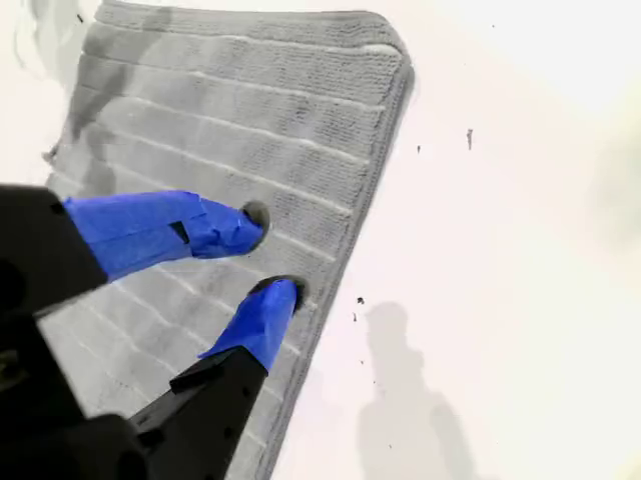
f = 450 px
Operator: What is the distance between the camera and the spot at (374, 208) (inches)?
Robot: I'd say 7.3 inches.
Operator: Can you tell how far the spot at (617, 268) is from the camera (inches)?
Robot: Maybe 5.6 inches.
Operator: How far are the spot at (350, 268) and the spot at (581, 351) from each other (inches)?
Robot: Close to 3.5 inches.
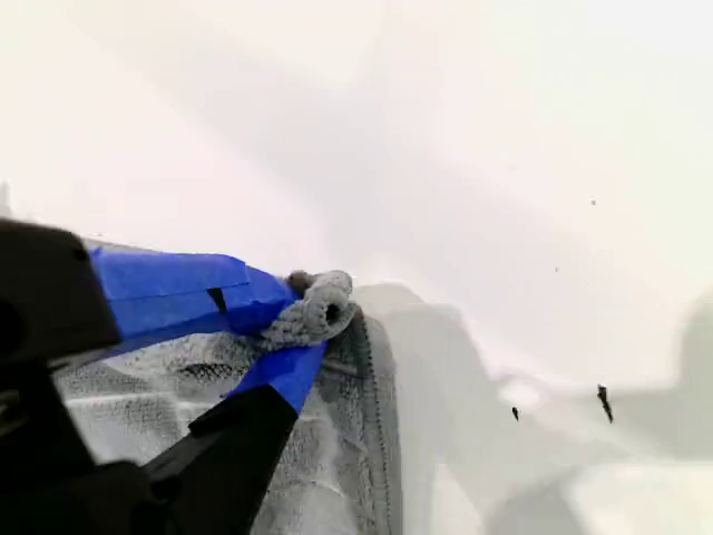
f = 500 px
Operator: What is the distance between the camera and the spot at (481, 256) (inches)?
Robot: I'd say 4.8 inches.
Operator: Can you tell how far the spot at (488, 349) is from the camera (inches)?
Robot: Maybe 4.9 inches.
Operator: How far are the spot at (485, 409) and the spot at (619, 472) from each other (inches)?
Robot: Close to 1.2 inches.
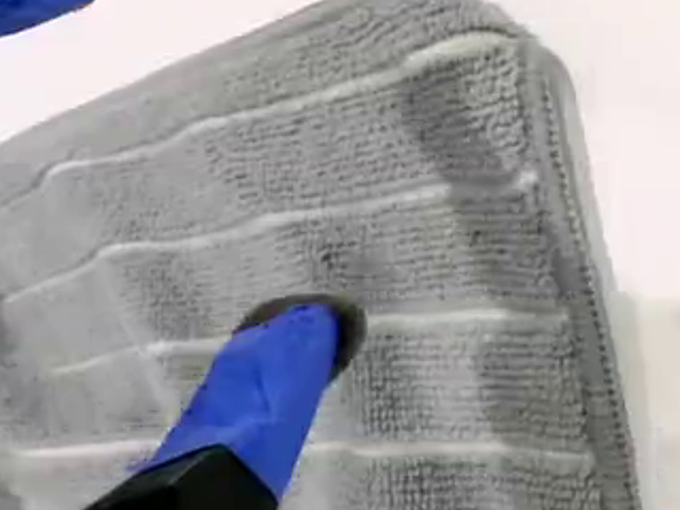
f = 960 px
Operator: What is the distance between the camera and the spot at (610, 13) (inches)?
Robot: I'd say 5.6 inches.
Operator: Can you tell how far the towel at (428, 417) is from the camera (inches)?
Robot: Maybe 6.4 inches.
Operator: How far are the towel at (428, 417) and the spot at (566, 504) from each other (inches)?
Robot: Close to 1.0 inches.
